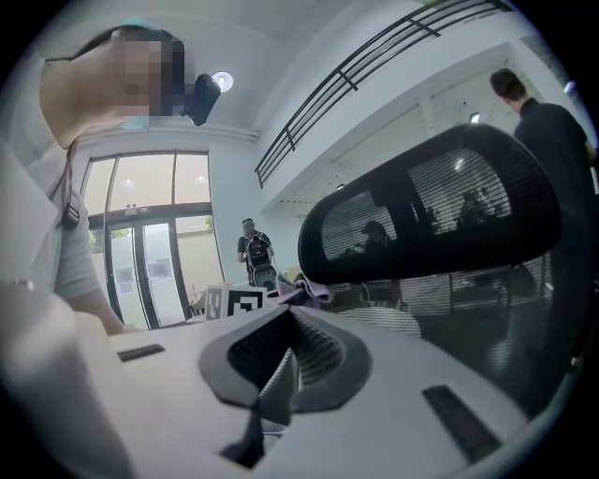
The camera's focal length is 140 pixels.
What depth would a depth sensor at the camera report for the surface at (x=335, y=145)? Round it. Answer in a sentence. Seen from the camera, the surface at (x=335, y=145) lies at a depth of 1.5 meters.
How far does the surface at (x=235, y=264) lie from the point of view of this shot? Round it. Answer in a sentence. As far as I can tell, the surface at (x=235, y=264) is 2.6 meters from the camera.
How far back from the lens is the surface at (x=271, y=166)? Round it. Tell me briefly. The surface at (x=271, y=166) is at a depth of 2.8 meters.
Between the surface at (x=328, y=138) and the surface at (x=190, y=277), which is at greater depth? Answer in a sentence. Looking at the surface at (x=328, y=138) and the surface at (x=190, y=277), the one further back is the surface at (x=190, y=277).
